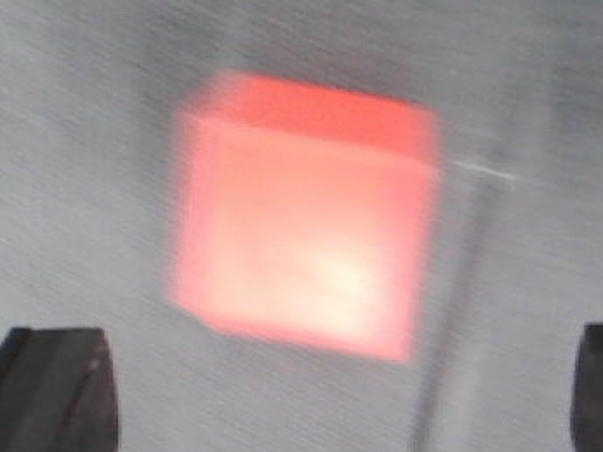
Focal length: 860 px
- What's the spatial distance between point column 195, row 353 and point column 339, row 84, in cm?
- Roughly 6.7 cm.
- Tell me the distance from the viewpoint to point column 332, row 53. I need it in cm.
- Estimated at 15.5 cm.
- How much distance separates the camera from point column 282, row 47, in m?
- That's 0.156 m.
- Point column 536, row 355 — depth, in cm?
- Depth: 17.5 cm.
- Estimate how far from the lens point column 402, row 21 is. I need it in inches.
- 5.9 in, roughly.
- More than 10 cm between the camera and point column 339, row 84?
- yes
